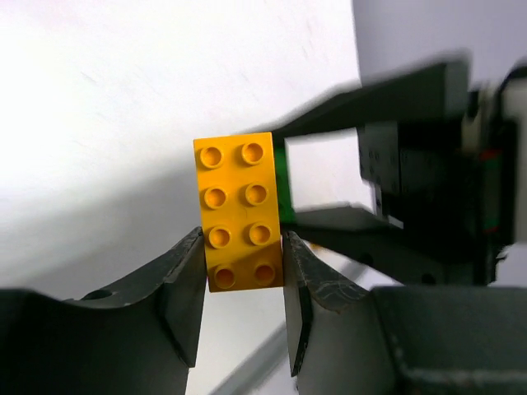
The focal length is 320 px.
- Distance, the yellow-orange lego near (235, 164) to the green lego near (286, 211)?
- 6.4 centimetres.
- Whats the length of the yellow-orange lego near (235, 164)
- 6.6 centimetres.
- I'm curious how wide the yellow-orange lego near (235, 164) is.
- 3.3 centimetres.
